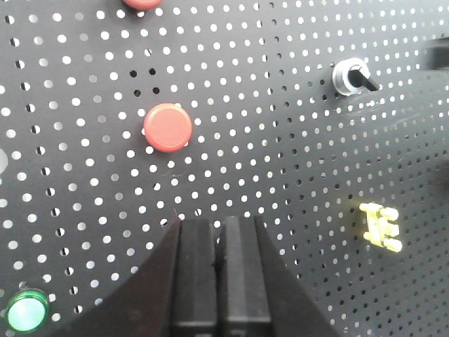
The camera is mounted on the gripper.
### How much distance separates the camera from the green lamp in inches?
approximately 9.7 inches

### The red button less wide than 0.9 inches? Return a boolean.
false

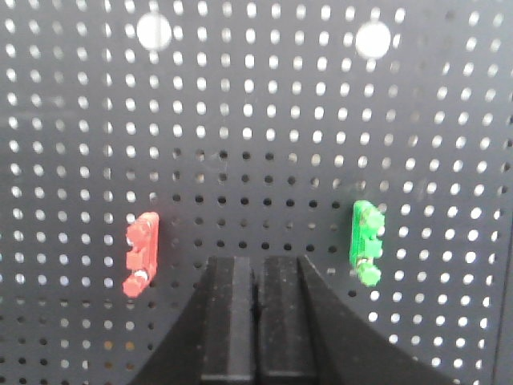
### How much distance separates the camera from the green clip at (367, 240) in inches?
approximately 10.1 inches

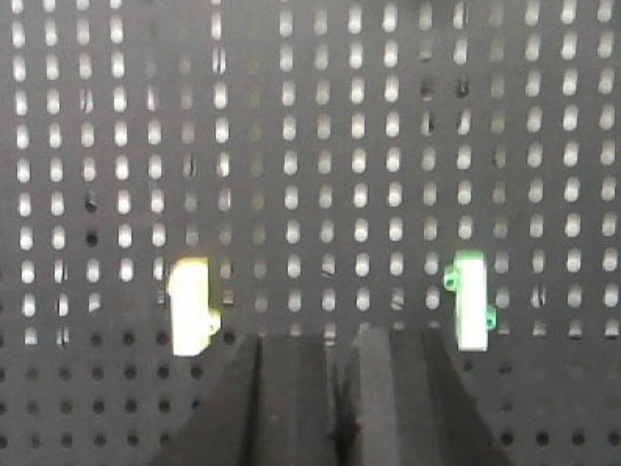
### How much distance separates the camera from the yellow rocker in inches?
approximately 13.6 inches

